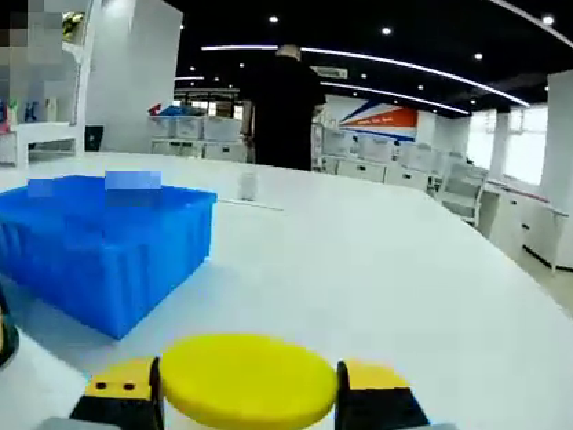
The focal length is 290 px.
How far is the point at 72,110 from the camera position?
0.984 meters

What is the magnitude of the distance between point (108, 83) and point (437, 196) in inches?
131.41

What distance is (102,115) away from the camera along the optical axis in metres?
2.443

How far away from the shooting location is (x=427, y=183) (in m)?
2.278

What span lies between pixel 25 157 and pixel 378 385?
1261mm

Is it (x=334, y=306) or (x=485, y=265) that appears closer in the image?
(x=334, y=306)

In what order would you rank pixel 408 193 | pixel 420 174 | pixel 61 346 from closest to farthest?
pixel 61 346
pixel 408 193
pixel 420 174

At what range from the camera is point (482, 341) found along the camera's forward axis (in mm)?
203

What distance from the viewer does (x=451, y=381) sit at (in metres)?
0.160

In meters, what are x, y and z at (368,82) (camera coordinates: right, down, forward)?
(1.773, -2.769, 5.478)

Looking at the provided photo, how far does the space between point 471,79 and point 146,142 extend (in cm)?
544.2

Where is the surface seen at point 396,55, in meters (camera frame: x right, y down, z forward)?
(2.015, -2.805, 4.348)

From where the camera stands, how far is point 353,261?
0.350 meters

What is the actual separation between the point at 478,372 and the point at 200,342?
20.9cm

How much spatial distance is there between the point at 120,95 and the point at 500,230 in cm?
395.2

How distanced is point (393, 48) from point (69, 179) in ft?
17.020

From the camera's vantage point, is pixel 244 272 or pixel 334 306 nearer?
pixel 334 306

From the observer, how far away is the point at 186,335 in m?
0.184

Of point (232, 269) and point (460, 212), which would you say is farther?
point (460, 212)

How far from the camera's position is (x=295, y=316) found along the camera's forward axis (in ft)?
0.752

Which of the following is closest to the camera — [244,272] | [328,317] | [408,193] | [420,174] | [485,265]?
[328,317]

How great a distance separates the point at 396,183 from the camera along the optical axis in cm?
230.3

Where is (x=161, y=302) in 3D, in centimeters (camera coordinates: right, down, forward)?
(-10.2, 7.3, 21.7)
